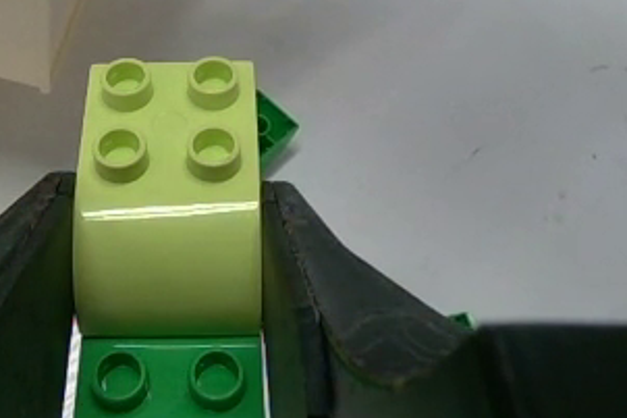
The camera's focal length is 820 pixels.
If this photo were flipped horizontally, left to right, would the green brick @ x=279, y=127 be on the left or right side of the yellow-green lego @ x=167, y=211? left
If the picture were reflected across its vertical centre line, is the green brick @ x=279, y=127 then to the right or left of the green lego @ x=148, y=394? left
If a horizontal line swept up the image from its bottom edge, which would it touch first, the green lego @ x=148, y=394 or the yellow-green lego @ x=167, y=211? the green lego
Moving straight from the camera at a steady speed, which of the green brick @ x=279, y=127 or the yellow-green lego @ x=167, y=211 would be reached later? the green brick
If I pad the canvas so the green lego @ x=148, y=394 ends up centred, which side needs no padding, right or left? right
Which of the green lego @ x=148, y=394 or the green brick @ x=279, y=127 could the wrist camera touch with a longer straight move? the green brick
